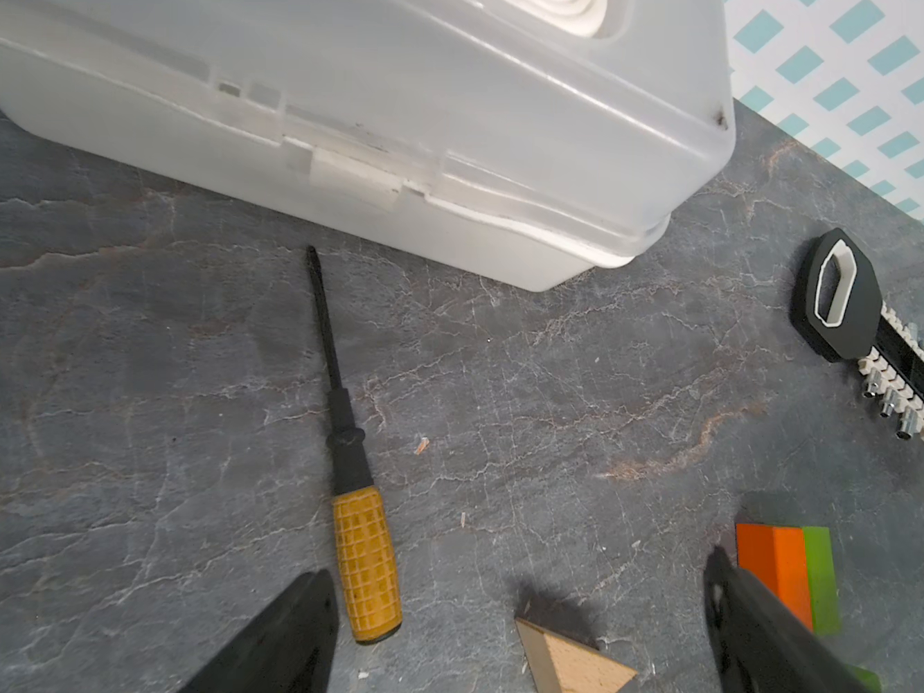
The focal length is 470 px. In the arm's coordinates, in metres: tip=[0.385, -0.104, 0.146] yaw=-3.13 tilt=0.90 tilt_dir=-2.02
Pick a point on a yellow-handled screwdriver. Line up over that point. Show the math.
Yellow-handled screwdriver: at (359, 554)
Going straight down, the gripper lands at: (382, 554)
Gap right in the image ≈ -0.009 m
Gap up in the image ≈ 0.000 m
Image right, in the arm's axes = (cos(yaw), sin(yaw)) = (cos(-3.13), sin(-3.13)) = (-1.000, -0.012)
Image up, in the arm's axes = (-sin(yaw), cos(yaw)) = (0.012, -1.000)
Move = gap right × image right + gap up × image up = -0.009 × (-1.000, -0.012) + 0.000 × (0.012, -1.000) = (0.009, 0.000) m
Target = tip + move = (0.385, -0.104) + (0.009, 0.000) = (0.394, -0.104) m
Length of the move = √(0.009² + 0.000²) = 0.009 m
Lined up to begin with (within 0.02 m)? 0.009 < 0.02, so yes
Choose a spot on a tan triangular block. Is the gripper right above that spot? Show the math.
Tan triangular block: at (571, 662)
Going straight down, the gripper lands at: (382, 554)
Gap right in the image ≈ 0.085 m
Gap up in the image ≈ -0.046 m
Image right, in the arm's axes = (cos(yaw), sin(yaw)) = (cos(-3.13), sin(-3.13)) = (-1.000, -0.012)
Image up, in the arm's axes = (-sin(yaw), cos(yaw)) = (0.012, -1.000)
Move = gap right × image right + gap up × image up = 0.085 × (-1.000, -0.012) + (-0.046) × (0.012, -1.000) = (-0.086, 0.045) m
Target = tip + move = (0.385, -0.104) + (-0.086, 0.045) = (0.299, -0.059) m
Length of the move = √((-0.086)² + 0.045²) = 0.097 m
Lined up (within 0.02 m)? 0.097 ≥ 0.02, so no
